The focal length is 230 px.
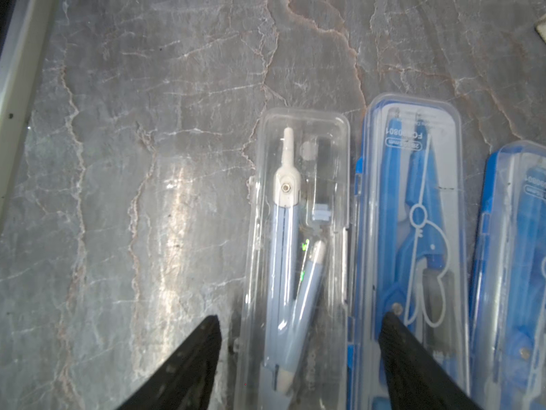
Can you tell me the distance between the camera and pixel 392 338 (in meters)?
0.08

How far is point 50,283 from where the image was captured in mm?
117

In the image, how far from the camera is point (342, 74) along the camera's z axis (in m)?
0.13

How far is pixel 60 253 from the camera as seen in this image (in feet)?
0.39

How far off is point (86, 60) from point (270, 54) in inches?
3.95

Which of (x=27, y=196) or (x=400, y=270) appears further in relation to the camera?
(x=27, y=196)

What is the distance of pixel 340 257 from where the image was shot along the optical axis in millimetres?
115

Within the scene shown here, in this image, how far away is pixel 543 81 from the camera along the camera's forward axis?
12.8cm

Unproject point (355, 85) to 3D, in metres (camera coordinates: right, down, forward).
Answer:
(0.049, -0.065, 0.130)

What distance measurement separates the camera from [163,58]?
0.439 ft

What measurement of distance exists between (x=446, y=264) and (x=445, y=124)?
0.07m

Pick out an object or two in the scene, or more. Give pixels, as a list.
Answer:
- blue-edged clear case (413, 230)

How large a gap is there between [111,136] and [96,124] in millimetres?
10

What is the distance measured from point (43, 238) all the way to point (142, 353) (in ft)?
0.23

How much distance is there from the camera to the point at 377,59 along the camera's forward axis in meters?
0.13

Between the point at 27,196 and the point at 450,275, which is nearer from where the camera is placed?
the point at 450,275

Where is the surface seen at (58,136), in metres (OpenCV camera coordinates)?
(-0.108, -0.033, 0.127)
